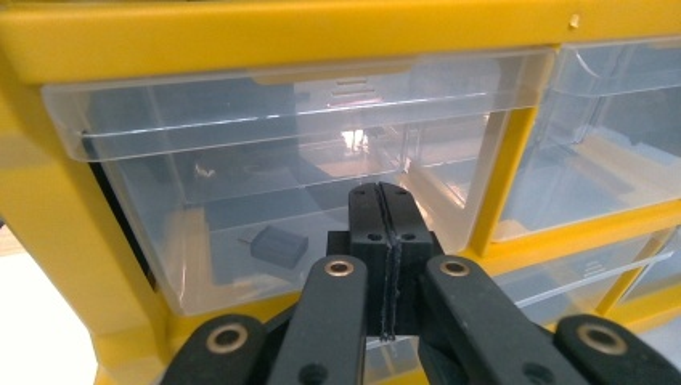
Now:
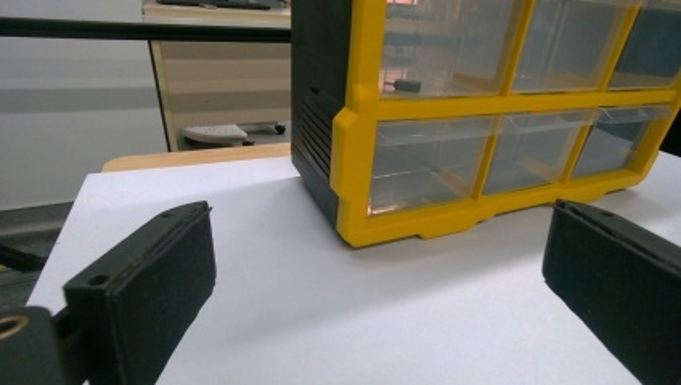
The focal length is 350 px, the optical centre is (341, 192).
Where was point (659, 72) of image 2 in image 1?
out of view
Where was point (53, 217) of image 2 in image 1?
hidden
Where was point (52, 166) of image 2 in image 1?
hidden
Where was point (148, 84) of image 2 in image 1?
hidden
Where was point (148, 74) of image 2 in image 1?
hidden
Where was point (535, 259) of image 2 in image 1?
out of view
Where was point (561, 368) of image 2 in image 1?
out of view
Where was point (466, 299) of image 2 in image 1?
out of view
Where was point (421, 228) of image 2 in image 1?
out of view
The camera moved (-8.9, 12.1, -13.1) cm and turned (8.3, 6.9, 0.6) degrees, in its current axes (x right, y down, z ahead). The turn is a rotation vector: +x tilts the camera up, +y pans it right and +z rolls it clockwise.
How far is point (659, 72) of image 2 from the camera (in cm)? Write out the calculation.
Same point in image 1: out of view, so can't triangulate
Depth: about 34.6 cm
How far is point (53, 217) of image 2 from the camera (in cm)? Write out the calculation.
Same point in image 1: hidden, so can't triangulate
Depth: about 126.5 cm
